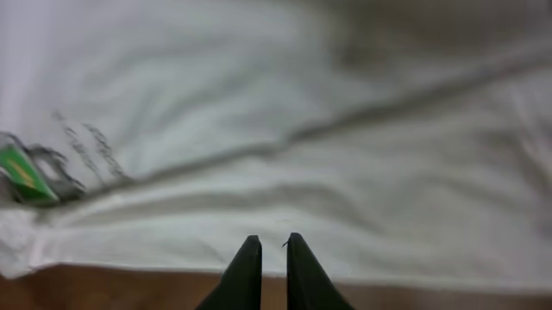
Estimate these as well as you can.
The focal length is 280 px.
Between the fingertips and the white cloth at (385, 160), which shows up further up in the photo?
the white cloth at (385, 160)

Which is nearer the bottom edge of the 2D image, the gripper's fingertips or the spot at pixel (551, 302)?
the spot at pixel (551, 302)

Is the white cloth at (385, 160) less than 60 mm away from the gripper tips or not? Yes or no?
no

